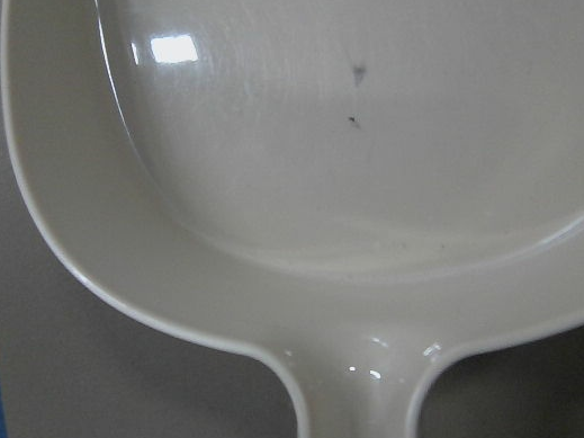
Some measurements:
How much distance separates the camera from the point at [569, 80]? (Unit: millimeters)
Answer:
178 mm.
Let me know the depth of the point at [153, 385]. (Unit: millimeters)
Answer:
225 mm.
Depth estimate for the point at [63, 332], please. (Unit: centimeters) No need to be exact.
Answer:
23 cm.
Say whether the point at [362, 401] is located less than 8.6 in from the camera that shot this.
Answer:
Yes.
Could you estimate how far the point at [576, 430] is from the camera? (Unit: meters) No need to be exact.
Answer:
0.20 m.
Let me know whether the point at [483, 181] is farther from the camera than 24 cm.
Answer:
No.
